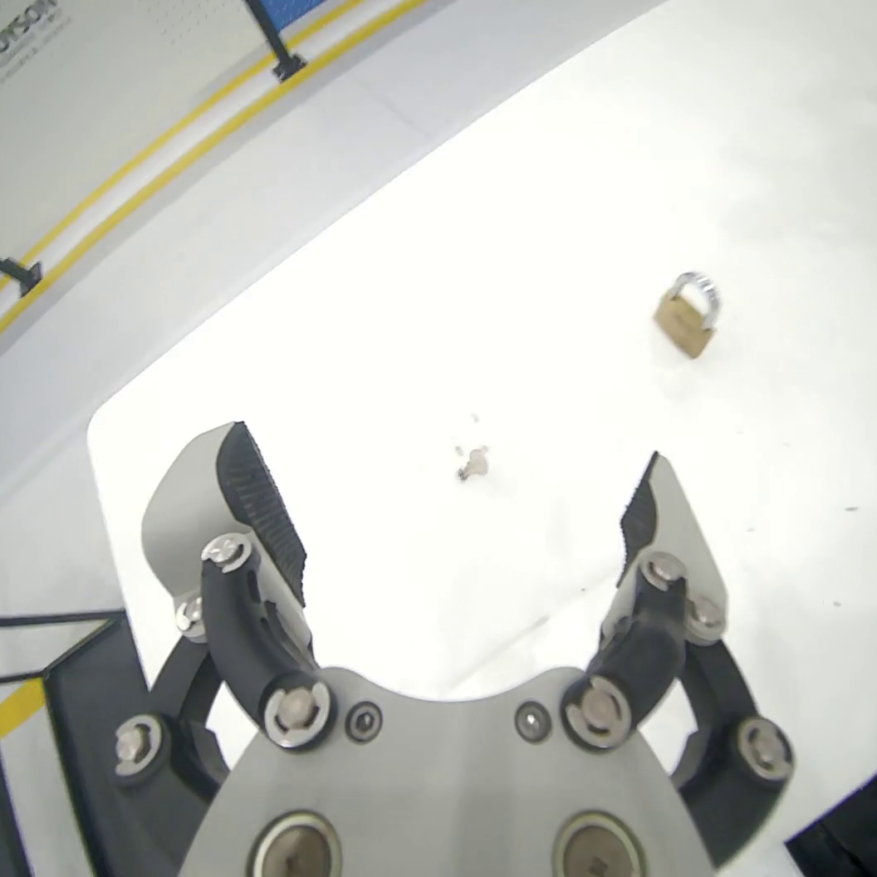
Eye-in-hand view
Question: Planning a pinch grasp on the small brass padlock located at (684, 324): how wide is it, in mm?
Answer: Roughly 41 millimetres.

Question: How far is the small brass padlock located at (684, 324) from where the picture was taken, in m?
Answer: 0.269 metres from the camera.

